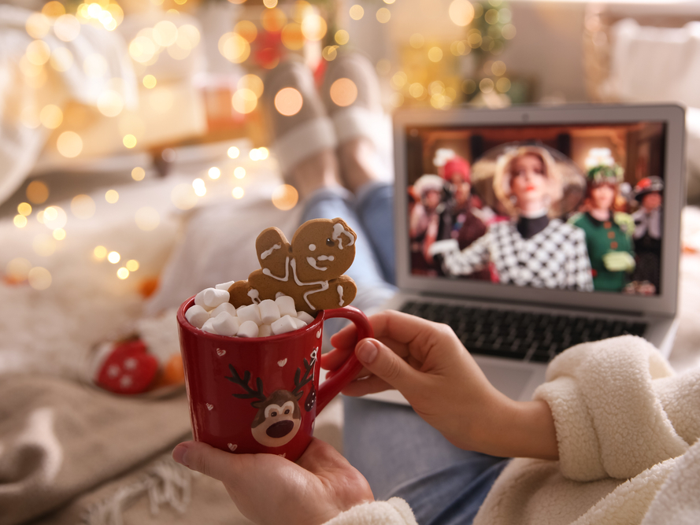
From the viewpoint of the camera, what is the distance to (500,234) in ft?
2.76

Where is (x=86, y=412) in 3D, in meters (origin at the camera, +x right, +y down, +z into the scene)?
(-0.44, 0.25, 0.95)

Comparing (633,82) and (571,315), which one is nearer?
(571,315)

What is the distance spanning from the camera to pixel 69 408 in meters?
0.91

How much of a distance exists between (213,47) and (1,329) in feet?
9.28

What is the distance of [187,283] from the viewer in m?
1.30

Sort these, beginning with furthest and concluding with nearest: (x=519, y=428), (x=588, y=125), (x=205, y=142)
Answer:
1. (x=205, y=142)
2. (x=588, y=125)
3. (x=519, y=428)

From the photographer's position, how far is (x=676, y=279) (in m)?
0.75

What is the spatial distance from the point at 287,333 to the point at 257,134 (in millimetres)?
2448

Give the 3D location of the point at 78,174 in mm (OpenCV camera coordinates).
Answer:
(-1361, -442, 2857)

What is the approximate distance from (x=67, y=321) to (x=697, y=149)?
1435mm

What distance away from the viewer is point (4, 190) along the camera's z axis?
2020mm

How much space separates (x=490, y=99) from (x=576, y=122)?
207 cm

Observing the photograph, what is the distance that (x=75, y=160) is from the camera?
2.36 meters

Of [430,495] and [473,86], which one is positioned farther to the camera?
[473,86]

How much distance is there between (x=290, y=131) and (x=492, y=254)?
0.87 meters

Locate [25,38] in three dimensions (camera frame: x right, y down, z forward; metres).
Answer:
(-1.18, -0.81, 2.06)

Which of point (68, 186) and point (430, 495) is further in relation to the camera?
point (68, 186)

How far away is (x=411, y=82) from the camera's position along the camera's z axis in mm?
3232

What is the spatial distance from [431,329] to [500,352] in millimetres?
275

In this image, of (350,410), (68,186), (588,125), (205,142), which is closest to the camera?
(350,410)

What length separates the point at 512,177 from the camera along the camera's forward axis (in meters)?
0.82

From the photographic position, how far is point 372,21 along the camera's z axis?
12.4 ft
